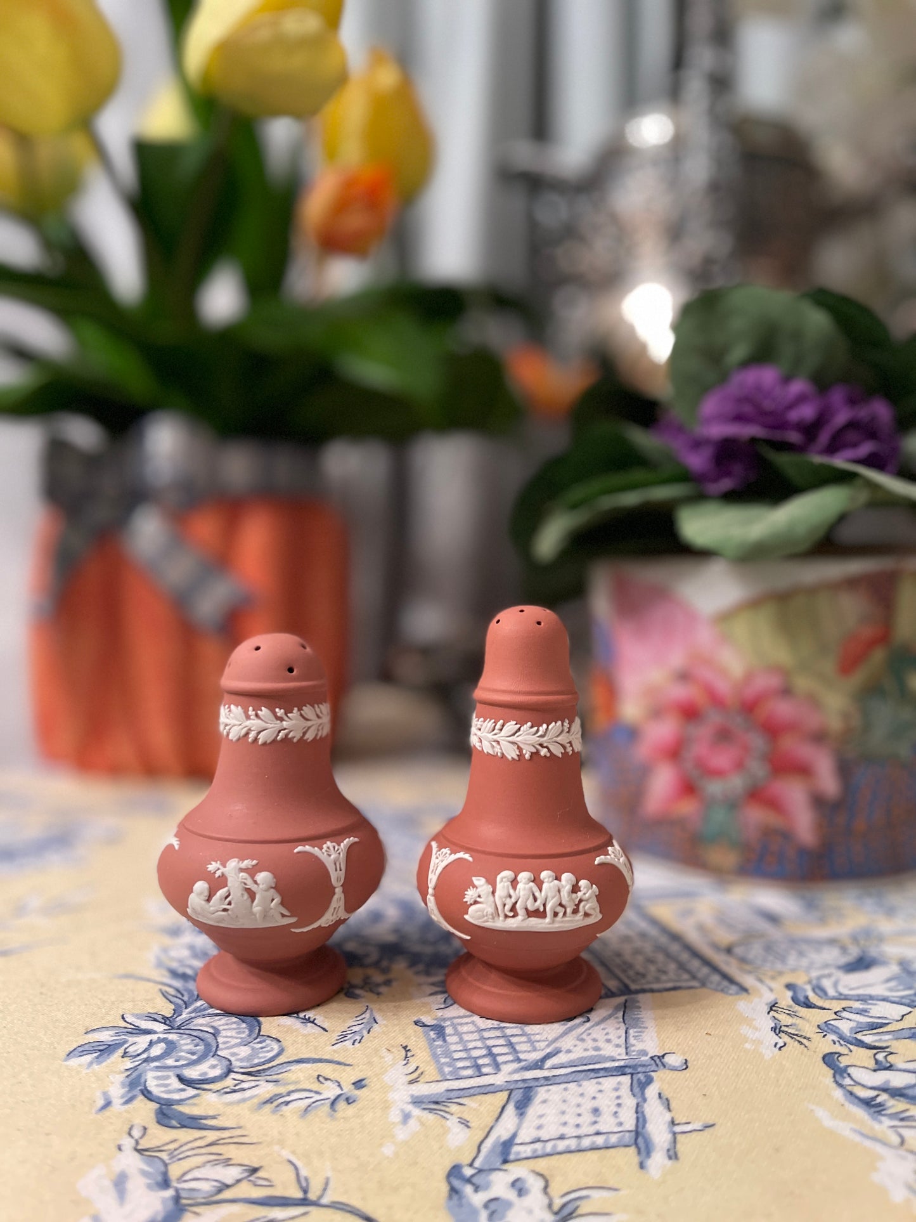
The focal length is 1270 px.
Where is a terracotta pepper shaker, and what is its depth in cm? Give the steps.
Position in the image: (523, 841)
Opposite edges: (523, 1021), (527, 606)
Apparent size = √((527 − 523)² + (1021 − 606)²) = 415 px
Real size ≈ 11.4 cm
Depth = focal length × real size ÷ apparent size = 1270 × 11.4 ÷ 415 = 34.9 cm
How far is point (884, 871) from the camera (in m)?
0.460
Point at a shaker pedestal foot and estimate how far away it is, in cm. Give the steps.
Position in the image: (523, 990)
Opposite edges: (446, 987), (599, 994)
Apparent size = √((599 − 446)² + (994 − 987)²) = 153 px
Real size ≈ 4.3 cm
Depth = focal length × real size ÷ apparent size = 1270 × 4.3 ÷ 153 = 35.7 cm
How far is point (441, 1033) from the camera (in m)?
0.345
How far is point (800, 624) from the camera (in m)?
0.443
